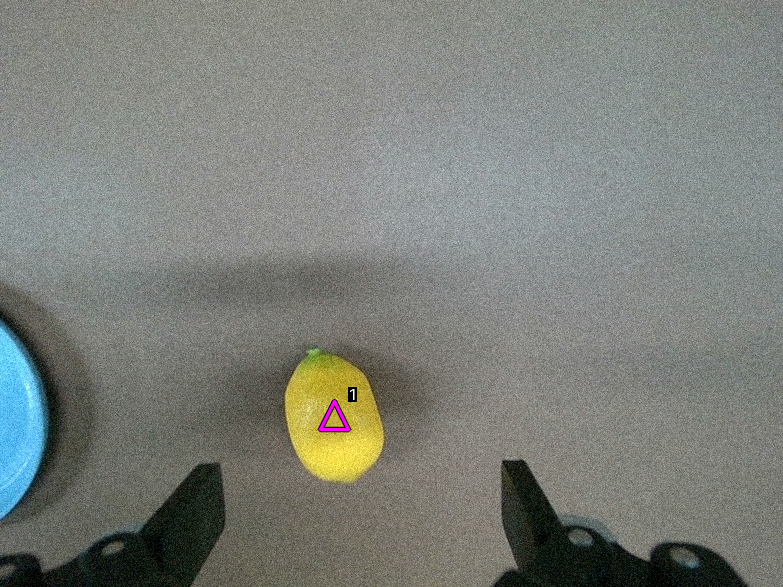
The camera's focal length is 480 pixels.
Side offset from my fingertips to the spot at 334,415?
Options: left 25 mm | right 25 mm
left 25 mm
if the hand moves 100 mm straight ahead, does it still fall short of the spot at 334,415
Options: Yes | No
Yes
